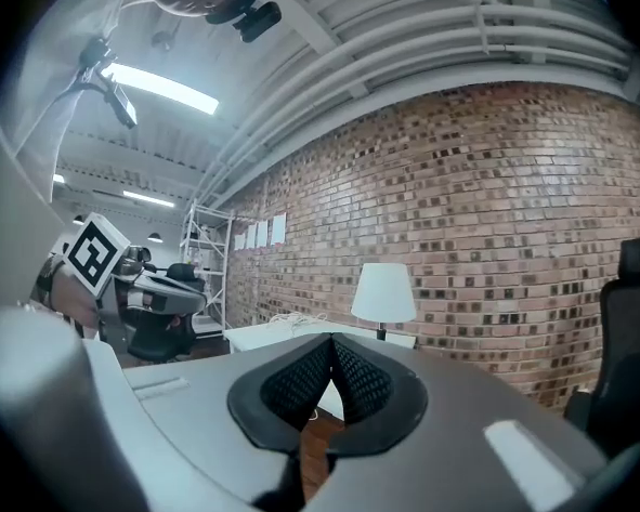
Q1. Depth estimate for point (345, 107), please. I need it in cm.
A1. 121.5

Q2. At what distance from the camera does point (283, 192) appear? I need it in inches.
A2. 63.3

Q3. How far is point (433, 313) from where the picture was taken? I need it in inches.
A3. 27.0

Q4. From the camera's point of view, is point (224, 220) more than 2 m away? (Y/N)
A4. Y

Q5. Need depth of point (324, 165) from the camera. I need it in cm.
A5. 128.2

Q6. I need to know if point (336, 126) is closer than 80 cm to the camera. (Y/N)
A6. N

